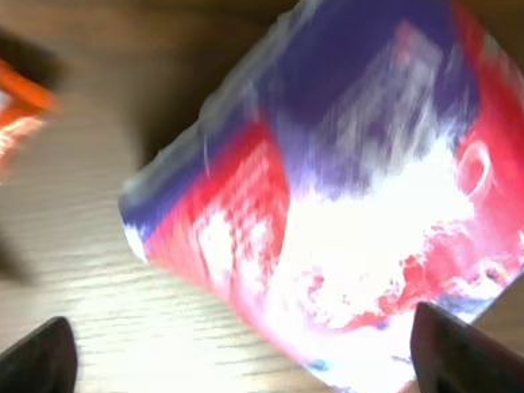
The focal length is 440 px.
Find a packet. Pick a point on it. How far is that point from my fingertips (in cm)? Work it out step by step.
Where the fingertips would meet: pixel (231, 351), depth ≈ 9.5 cm
Packet: pixel (366, 185), depth ≈ 12.8 cm
Forward = object depth - fingertip depth = 12.8 - 9.5 = 3.3 cm
Right of the fingertips ≈ 4.0 cm
Down from the fingertips ≈ -3.6 cm
Straight-line distance = √(forward² + right² + down²) = √(3.3² + 4.0² + (-3.6)²) = 6.3 cm
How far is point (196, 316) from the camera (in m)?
0.207
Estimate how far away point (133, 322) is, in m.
0.203
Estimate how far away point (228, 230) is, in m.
0.131
